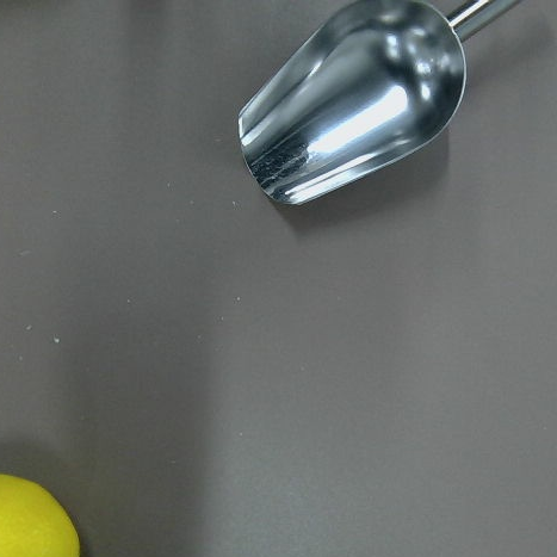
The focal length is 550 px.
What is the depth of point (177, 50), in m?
0.364
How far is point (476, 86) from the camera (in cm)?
37.2
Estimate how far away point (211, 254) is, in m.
0.360
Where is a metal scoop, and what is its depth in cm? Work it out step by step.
Location: (371, 88)
Edges: (322, 26), (433, 137)
Span in the image = sqrt((433 - 322)^2 + (137 - 26)^2) = 157 px
Real span: about 9.6 cm
Depth = focal length * real span / span in the image = 550 * 9.6 / 157 = 33.6 cm
